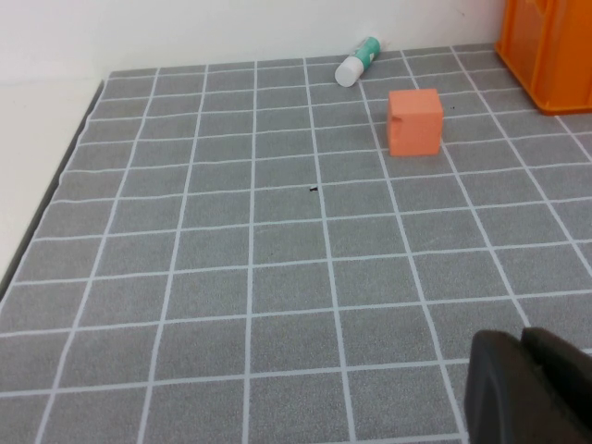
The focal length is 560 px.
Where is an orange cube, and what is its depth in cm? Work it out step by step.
Pixel: (413, 124)
Edges: (414, 90), (414, 154)
Size in pixels = 154 - 90 = 64 px
Actual size ~ 5.0 cm
Depth = focal length * actual size / size in pixels = 560 * 5.0 / 64 = 43.8 cm
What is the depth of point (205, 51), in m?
0.592
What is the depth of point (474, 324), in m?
0.303
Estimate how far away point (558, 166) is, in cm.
40.9
